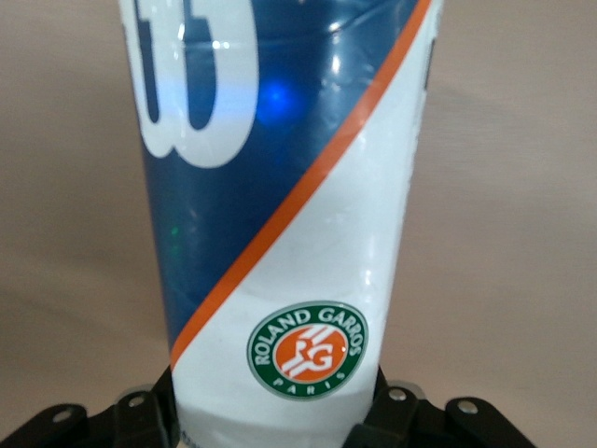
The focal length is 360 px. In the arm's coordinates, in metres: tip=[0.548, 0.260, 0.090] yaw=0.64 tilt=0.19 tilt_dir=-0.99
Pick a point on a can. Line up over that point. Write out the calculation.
Can: at (290, 215)
Where the gripper would land: (285, 269)
Error right in the image ≈ 0.009 m
Error up in the image ≈ 0.084 m
Image right, in the arm's axes = (cos(yaw), sin(yaw)) = (cos(0.64), sin(0.64)) = (0.802, 0.597)
Image up, in the arm's axes = (-sin(yaw), cos(yaw)) = (-0.597, 0.802)
Move = error right · image right + error up · image up = 0.009 · (0.802, 0.597) + 0.084 · (-0.597, 0.802) = (-0.043, 0.073) m
New position = tip + move = (0.548, 0.260) + (-0.043, 0.073) = (0.505, 0.333) m
Length of the move = √((-0.043)² + 0.073²) = 0.085 m
Lined up to begin with (within 0.02 m)? 0.085 ≥ 0.02, so no
